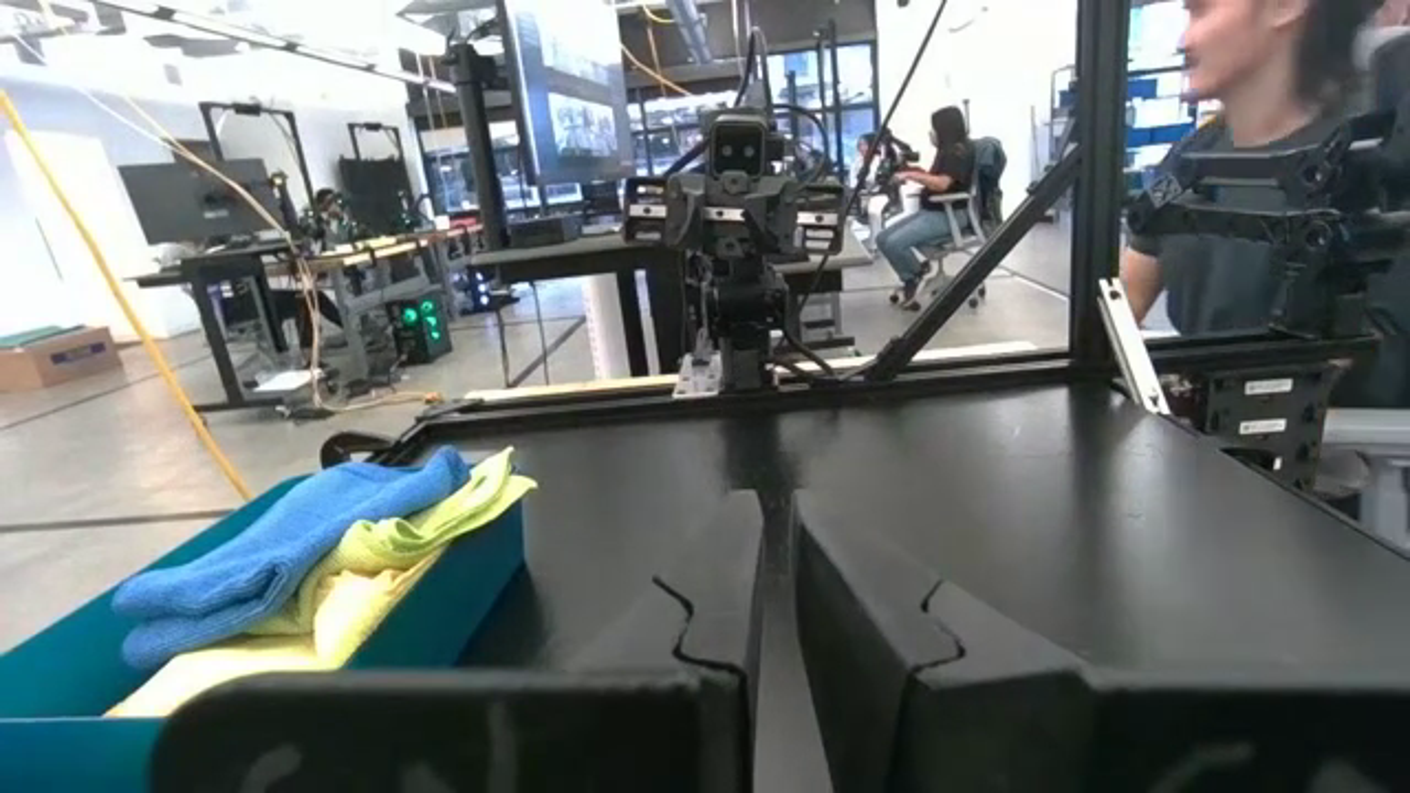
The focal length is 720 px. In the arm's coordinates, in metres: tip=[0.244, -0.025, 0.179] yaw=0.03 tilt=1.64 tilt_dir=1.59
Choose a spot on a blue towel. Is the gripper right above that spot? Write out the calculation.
Blue towel: at (199, 602)
Going straight down, the gripper lands: below the picture
Offset right in the picture ≈ -0.266 m
Offset up in the picture ≈ 0.196 m
Picture right, in the arm's axes = (cos(yaw), sin(yaw)) = (cos(0.03), sin(0.03)) = (1.000, 0.030)
Picture up, in the arm's axes = (-sin(yaw), cos(yaw)) = (-0.030, 1.000)
Move = offset right · picture right + offset up · picture up = -0.266 · (1.000, 0.030) + 0.196 · (-0.030, 1.000) = (-0.272, 0.188) m
New position = tip + move = (0.244, -0.025) + (-0.272, 0.188) = (-0.028, 0.163) m
Distance to move = √((-0.272)² + 0.188²) = 0.331 m
Lined up (within 0.02 m)? 0.331 ≥ 0.02, so no
